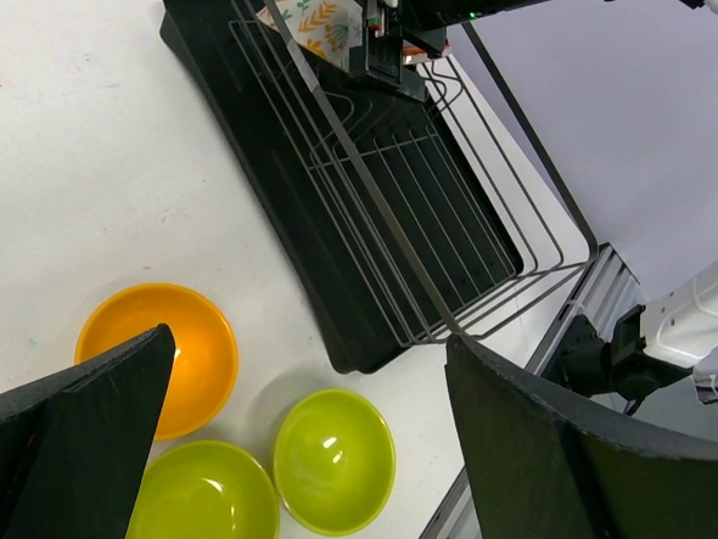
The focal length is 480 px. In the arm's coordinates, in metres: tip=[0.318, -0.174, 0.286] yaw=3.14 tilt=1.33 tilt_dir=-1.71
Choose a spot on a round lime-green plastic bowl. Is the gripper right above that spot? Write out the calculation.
Round lime-green plastic bowl: pixel (335, 458)
Where the gripper would land: (153, 428)
Error right in the image ~ 0.153 m
Error up in the image ~ -0.017 m
Image right, in the arm's axes = (cos(yaw), sin(yaw)) = (cos(3.14), sin(3.14)) = (-1.000, 0.002)
Image up, in the arm's axes = (-sin(yaw), cos(yaw)) = (-0.002, -1.000)
Move = error right * image right + error up * image up = 0.153 * (-1.000, 0.002) + (-0.017) * (-0.002, -1.000) = (-0.153, 0.017) m
Target = tip + move = (0.318, -0.174) + (-0.153, 0.017) = (0.165, -0.157) m
Distance to move = sqrt((-0.153)**2 + 0.017**2) = 0.154 m
Lined up (within 0.02 m)? 0.154 >= 0.02, so no
